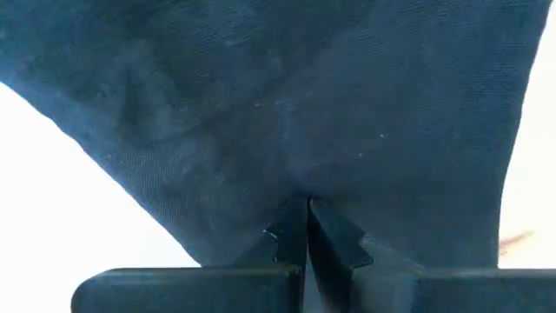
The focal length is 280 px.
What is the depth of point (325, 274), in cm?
7.7
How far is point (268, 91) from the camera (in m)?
0.09
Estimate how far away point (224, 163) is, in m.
0.10
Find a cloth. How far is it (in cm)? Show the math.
Position in the image: (240, 103)
Endpoints: (67, 133), (515, 133)
Span in the image = 515 − 67 = 448 px
Actual span ≈ 15.7 cm
Depth = focal length × actual span / span in the image = 280 × 15.7 / 448 = 9.8 cm
